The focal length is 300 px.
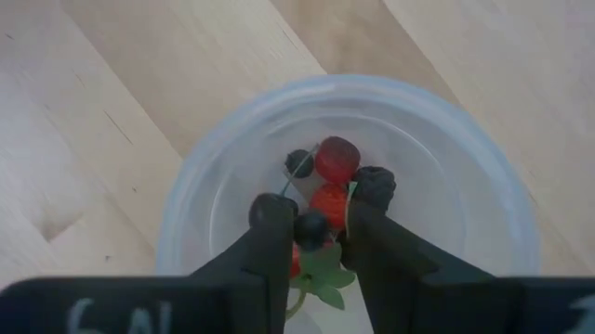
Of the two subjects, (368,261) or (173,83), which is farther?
(173,83)

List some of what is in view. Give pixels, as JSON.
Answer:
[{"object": "tub", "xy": [187, 199]}, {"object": "small dark fruit", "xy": [311, 228]}]

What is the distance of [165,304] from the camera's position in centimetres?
3.6

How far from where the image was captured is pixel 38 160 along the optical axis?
0.569 ft

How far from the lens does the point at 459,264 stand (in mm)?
60

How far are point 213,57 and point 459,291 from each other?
6.39 inches

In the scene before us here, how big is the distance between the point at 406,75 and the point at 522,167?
0.080m

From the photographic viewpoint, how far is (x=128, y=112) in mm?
170

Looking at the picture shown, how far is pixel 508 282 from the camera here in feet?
0.111

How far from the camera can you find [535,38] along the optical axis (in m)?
0.159

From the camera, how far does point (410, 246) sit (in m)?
0.068

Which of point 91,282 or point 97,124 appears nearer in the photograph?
point 91,282

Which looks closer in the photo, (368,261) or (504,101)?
(368,261)

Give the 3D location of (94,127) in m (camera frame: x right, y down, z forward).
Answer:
(-0.116, -0.022, 0.171)

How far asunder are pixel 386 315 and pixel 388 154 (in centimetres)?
10.6

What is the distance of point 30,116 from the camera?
0.566 ft

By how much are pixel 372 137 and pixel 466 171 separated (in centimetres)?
5.4

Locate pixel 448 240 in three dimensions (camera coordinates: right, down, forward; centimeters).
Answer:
(8.4, 4.1, 16.6)
